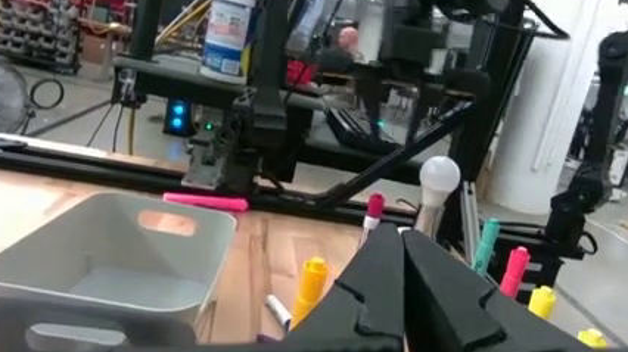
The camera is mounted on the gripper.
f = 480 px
Query: How much distance separates the camera from the spot at (22, 49)?
Result: 3.95 m
Query: Judging by depth only, is the spot at (463, 133) nearer to the viewer than the spot at (106, 37)?
Result: yes
Query: What's the distance from my viewpoint to the spot at (248, 8)?
Result: 0.92 m
Query: Find out if the spot at (547, 140) is farther than 2 m from the camera
Result: yes
